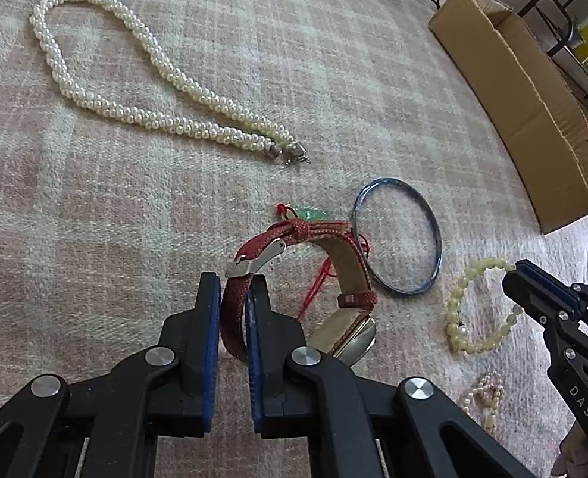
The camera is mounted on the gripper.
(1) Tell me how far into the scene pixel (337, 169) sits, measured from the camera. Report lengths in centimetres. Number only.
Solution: 20.1
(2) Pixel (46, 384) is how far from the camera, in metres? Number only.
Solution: 0.057
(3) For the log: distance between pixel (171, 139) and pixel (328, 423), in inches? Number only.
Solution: 5.7
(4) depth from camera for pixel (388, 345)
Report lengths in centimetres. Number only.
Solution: 18.3
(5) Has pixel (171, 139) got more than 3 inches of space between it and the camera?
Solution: Yes.
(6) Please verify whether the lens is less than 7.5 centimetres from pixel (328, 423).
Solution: Yes.
